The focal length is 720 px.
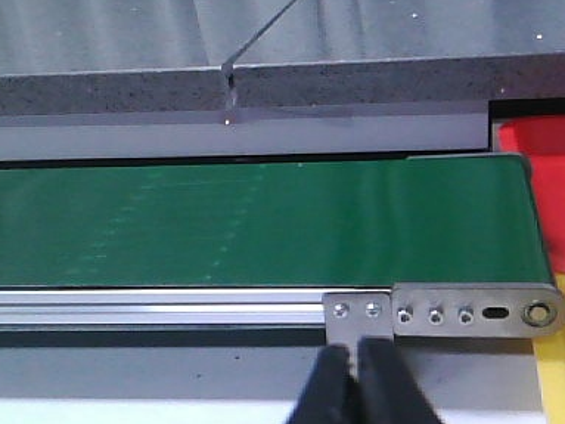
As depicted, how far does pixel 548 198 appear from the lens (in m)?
0.542

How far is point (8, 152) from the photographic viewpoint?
2.405 feet

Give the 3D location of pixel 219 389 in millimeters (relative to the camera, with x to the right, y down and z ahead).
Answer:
(-34, 96, 404)

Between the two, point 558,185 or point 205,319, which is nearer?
point 205,319

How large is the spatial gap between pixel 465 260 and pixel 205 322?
0.436 ft

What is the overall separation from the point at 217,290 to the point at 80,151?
39.9 cm

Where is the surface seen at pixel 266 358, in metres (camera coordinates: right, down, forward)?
(-0.009, 0.084, 0.422)

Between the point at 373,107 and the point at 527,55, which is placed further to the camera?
the point at 373,107

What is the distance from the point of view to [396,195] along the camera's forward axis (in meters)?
0.428

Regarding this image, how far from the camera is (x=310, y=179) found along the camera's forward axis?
0.465 meters

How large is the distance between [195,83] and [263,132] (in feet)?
0.241

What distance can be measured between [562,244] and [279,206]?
0.199 meters

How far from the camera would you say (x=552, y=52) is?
0.562 metres

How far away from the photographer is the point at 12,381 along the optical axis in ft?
1.432

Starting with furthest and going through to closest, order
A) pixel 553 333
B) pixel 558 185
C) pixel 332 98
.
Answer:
pixel 332 98
pixel 558 185
pixel 553 333

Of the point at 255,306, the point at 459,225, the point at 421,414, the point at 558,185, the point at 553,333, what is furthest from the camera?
the point at 558,185

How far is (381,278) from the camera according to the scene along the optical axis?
350 mm

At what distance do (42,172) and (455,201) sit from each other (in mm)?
293

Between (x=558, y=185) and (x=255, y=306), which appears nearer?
(x=255, y=306)

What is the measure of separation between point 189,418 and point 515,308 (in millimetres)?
176

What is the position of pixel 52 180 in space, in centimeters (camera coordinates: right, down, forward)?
(-15.6, -2.1, 51.4)

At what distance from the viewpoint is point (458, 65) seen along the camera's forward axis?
58.0 centimetres

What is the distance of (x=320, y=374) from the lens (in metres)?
0.100
